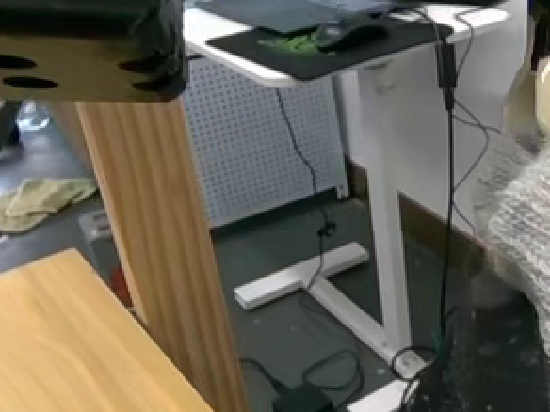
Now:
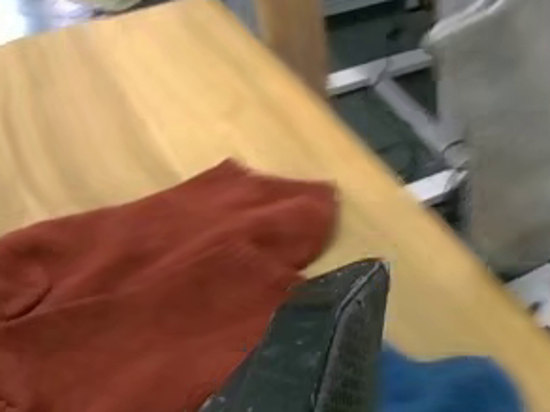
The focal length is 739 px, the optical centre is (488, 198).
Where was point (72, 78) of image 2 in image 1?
out of view
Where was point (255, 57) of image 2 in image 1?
[123, 344]
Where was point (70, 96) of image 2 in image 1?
out of view
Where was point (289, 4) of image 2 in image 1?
[172, 263]
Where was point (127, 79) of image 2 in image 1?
out of view
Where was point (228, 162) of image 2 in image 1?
out of view
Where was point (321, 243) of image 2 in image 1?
out of view
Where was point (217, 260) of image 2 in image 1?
out of view
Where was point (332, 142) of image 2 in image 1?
out of view
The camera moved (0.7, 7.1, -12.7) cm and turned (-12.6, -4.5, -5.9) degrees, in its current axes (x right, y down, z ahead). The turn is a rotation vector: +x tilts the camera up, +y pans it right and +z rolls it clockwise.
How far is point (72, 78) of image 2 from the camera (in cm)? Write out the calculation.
Same point in image 1: out of view, so can't triangulate
Estimated depth: about 49.1 cm
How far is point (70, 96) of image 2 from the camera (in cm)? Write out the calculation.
Same point in image 1: out of view, so can't triangulate
Estimated depth: about 47.4 cm
